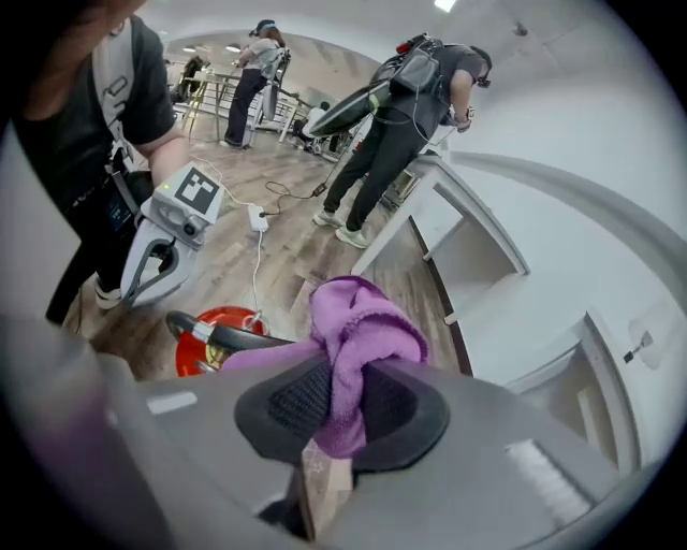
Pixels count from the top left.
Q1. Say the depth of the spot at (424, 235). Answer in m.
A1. 2.153

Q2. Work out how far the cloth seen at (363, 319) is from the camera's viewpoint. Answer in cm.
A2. 8.8

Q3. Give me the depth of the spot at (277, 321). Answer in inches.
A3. 22.4

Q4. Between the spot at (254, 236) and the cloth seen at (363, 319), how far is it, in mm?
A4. 868

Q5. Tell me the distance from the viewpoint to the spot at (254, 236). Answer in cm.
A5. 77.4

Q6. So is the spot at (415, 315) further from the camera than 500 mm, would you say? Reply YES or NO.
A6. YES

